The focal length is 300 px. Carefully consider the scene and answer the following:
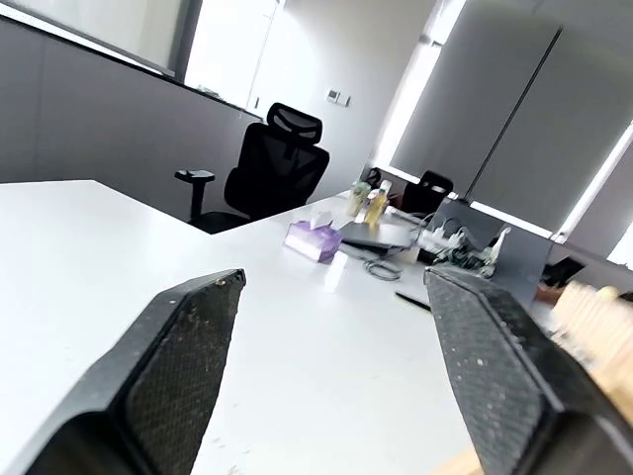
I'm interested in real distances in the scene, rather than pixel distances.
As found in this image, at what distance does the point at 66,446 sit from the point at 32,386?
0.270 m

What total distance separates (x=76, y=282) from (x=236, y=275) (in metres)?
0.351

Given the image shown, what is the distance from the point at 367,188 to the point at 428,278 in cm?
119.7

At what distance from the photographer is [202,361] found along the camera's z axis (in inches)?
2.84

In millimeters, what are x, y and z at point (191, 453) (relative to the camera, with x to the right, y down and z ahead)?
(-31, 44, 68)

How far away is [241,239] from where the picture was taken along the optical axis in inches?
24.29

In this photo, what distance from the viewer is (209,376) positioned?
7.6 centimetres

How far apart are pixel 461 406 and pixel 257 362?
0.296m

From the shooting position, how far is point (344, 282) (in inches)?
24.71

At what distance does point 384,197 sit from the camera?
1.228 meters

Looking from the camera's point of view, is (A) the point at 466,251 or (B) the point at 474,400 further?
(A) the point at 466,251

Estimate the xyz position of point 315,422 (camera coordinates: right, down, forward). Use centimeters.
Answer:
(-1.2, 16.2, 29.6)

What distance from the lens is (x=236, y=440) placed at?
0.251 m

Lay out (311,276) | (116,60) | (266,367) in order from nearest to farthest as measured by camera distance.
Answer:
(266,367) → (311,276) → (116,60)

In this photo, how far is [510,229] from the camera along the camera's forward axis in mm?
1024

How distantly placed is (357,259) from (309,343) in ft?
1.378

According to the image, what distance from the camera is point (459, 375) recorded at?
0.077 meters

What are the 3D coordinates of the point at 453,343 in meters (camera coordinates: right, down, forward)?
(0.033, 0.023, 0.080)

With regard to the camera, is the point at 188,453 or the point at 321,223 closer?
the point at 188,453

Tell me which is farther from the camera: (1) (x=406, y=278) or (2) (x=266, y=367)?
(1) (x=406, y=278)

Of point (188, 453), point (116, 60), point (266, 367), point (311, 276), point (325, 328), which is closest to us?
point (188, 453)

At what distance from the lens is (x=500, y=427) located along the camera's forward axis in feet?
0.192

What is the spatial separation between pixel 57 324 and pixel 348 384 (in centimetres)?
30.4
